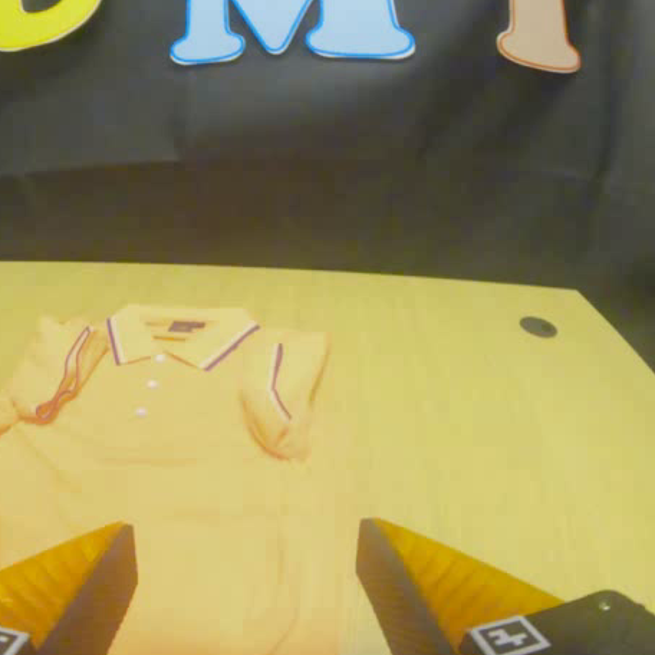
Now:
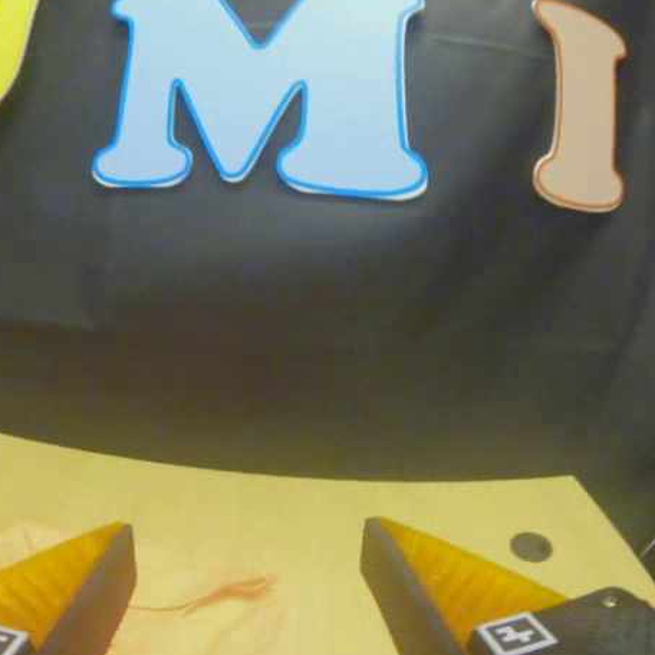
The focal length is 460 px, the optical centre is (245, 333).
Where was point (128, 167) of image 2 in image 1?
[198, 50]
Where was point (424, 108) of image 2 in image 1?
[408, 2]
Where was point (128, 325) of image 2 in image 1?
[206, 159]
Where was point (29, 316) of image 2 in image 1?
[127, 163]
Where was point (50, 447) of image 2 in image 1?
[144, 267]
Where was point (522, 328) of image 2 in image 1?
[506, 154]
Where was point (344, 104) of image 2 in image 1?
[349, 1]
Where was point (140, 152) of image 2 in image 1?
[205, 40]
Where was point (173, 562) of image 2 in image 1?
[251, 316]
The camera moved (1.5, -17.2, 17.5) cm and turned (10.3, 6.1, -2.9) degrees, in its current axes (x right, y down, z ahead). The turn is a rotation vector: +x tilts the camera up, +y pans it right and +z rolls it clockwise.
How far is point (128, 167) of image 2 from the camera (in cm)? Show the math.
Same point in image 1: (198, 50)
Lens distortion: too large to triangulate
Depth by eye ≈ 46.2 cm
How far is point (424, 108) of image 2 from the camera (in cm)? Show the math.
Same point in image 1: (408, 2)
Lens distortion: too large to triangulate
Depth by eye ≈ 41.5 cm
